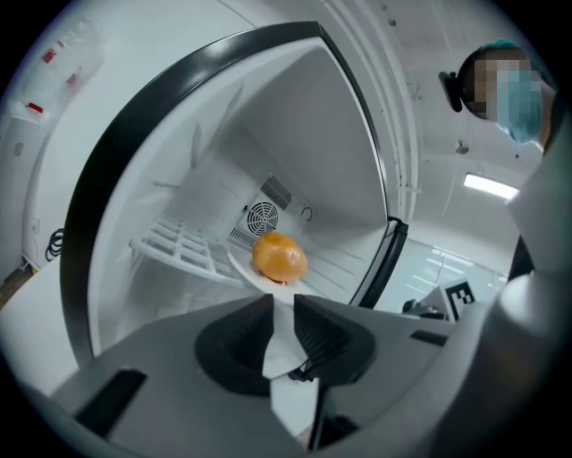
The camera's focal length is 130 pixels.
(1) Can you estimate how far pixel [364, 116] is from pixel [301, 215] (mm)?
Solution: 292 mm
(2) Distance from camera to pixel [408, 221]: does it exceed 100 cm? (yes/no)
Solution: yes
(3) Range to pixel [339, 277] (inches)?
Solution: 12.2 in
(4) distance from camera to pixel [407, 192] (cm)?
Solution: 167.8 cm
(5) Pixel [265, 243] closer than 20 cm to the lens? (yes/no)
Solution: yes
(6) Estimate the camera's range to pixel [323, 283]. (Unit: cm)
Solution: 32.8 cm
